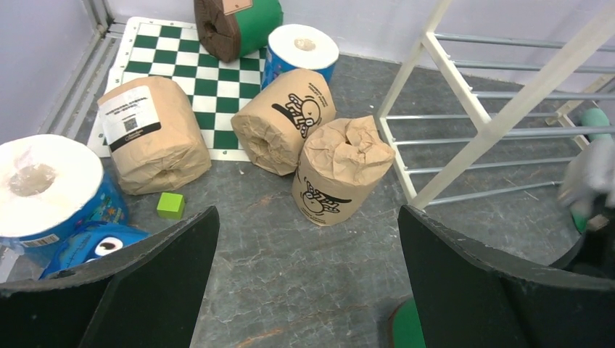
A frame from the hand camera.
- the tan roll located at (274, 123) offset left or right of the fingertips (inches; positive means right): -1.7
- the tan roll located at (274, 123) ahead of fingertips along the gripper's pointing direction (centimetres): 21.5
